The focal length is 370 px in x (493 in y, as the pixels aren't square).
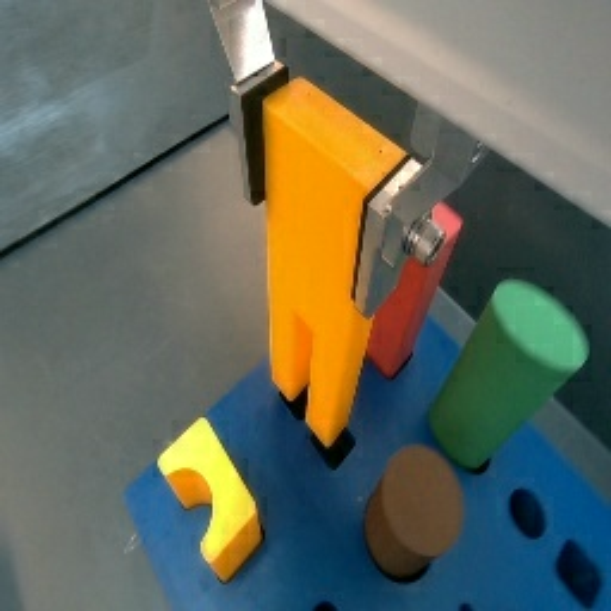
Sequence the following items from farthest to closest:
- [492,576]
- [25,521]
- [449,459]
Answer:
1. [25,521]
2. [449,459]
3. [492,576]

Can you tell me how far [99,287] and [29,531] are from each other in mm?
163

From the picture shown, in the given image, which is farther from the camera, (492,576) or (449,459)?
(449,459)

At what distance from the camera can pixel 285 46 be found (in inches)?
16.34

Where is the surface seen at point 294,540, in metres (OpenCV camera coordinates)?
(-0.002, 0.104, 0.219)

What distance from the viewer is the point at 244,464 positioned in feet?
0.781

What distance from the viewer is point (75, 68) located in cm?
39.1

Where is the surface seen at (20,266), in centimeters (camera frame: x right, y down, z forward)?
(-27.4, -2.9, 36.3)

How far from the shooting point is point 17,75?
36.7cm

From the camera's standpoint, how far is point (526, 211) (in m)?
0.294

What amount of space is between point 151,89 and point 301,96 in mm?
367

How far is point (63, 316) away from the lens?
340mm

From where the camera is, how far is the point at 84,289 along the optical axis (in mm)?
354

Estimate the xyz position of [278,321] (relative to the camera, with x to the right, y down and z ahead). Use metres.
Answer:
(-0.011, 0.006, 0.200)

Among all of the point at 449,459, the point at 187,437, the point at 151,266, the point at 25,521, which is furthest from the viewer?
the point at 151,266

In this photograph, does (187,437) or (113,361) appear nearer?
(187,437)

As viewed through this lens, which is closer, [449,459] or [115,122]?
[449,459]

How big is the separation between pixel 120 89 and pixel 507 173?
39.8cm

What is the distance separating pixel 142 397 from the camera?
309mm

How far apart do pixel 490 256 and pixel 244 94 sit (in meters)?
0.273

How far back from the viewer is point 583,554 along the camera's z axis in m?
0.223

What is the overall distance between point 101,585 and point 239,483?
143 millimetres

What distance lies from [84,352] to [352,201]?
0.296 m
